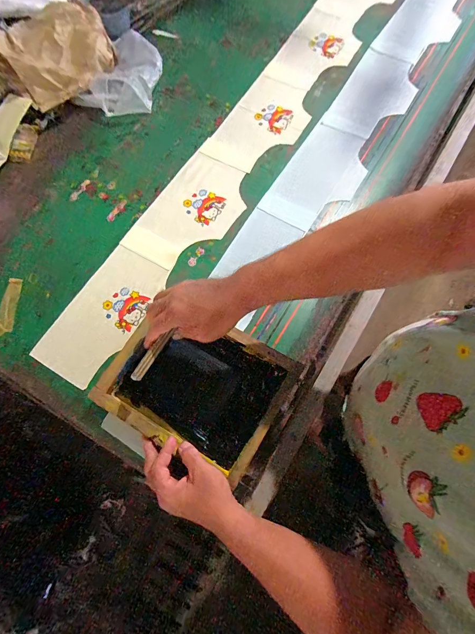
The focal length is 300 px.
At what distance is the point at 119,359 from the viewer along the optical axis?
1.595 ft

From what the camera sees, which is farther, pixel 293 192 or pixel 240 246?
pixel 293 192

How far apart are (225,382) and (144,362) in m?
0.155

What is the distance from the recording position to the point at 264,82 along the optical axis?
2.613ft

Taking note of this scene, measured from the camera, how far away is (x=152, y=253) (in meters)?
0.604

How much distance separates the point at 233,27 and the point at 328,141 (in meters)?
0.449

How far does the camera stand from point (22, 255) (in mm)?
595

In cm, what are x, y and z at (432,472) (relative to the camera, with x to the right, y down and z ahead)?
(18.7, 15.4, 28.6)

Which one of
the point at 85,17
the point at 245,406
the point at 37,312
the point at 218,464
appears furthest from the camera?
the point at 85,17

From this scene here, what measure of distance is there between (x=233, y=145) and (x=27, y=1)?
59.5 centimetres

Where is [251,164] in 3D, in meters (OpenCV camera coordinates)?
(0.023, -0.316, 0.706)

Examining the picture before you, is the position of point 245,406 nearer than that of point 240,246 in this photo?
Yes

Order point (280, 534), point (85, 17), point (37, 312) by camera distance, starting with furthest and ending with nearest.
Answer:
1. point (85, 17)
2. point (37, 312)
3. point (280, 534)

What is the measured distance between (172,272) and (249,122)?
1.347 feet

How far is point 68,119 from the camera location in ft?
2.395

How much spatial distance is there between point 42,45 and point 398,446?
1002 millimetres

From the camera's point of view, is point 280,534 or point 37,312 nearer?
point 280,534

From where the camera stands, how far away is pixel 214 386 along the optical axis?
511mm

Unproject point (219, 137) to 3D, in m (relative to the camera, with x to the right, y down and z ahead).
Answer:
(-0.048, -0.386, 0.734)

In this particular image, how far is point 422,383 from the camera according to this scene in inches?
14.14

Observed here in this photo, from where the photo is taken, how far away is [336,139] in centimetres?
73.4

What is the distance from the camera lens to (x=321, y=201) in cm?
67.2

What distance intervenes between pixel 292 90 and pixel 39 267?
70.1cm
